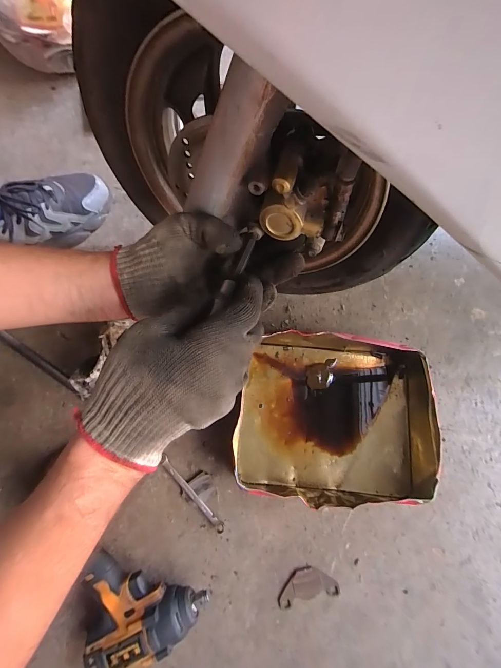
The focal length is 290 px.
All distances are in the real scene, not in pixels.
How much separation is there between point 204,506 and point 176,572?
9.9 cm

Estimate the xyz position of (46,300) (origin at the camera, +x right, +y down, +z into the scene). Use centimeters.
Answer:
(-17.3, -2.9, 24.8)

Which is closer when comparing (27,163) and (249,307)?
(249,307)

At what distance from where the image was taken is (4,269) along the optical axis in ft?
0.772

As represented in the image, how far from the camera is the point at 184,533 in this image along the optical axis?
0.421 metres

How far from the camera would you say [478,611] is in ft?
1.327

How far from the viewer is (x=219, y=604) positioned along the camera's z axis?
405mm

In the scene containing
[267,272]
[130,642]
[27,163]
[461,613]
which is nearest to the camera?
[267,272]

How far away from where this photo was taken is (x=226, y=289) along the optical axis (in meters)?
0.234

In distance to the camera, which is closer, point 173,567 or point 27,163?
point 173,567

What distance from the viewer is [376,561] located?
1.363ft

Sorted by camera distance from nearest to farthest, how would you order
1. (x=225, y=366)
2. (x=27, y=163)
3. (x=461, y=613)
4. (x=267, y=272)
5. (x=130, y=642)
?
(x=225, y=366)
(x=267, y=272)
(x=130, y=642)
(x=461, y=613)
(x=27, y=163)

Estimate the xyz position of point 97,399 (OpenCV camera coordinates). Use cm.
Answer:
(-9.7, 4.2, 18.6)

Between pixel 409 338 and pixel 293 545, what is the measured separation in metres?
0.363

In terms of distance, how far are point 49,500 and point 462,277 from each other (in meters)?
0.619

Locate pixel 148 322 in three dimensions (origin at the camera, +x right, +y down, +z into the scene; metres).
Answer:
(-0.069, -0.008, 0.198)

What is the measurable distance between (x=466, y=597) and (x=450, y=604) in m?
0.024

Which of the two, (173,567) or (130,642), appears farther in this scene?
(173,567)

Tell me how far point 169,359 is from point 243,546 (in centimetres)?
37.6

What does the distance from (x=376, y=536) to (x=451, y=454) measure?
170 mm

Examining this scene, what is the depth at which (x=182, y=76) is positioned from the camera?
26.6 centimetres

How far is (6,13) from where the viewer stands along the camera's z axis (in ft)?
1.678

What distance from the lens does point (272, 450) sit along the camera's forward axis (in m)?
0.442
